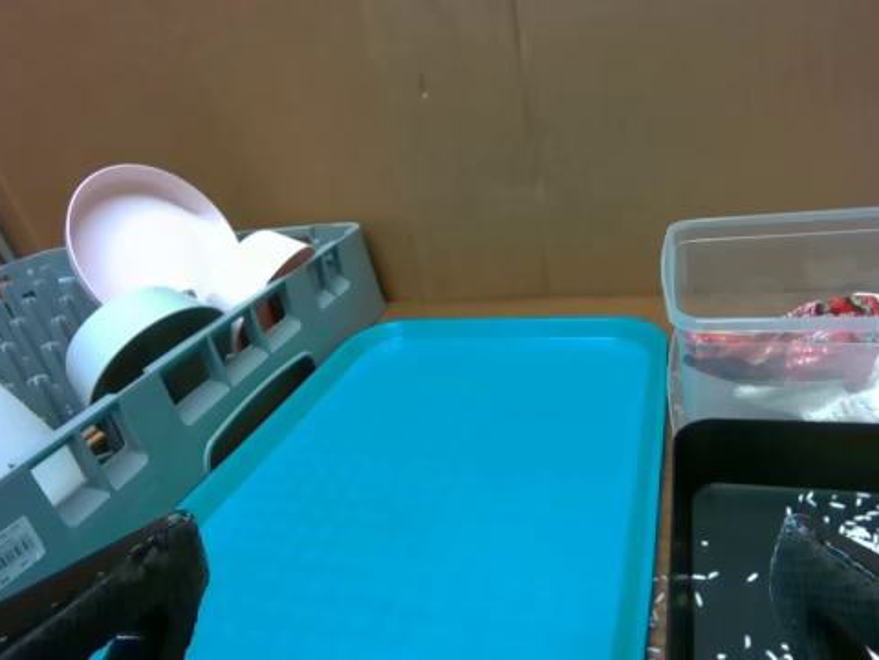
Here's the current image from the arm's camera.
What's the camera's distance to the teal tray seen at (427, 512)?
Approx. 372 mm.

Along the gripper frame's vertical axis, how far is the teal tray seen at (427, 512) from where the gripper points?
Down 188 mm.

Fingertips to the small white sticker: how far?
Approx. 322 mm.

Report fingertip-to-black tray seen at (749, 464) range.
Approx. 298 mm.

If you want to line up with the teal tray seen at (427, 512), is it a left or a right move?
Left.

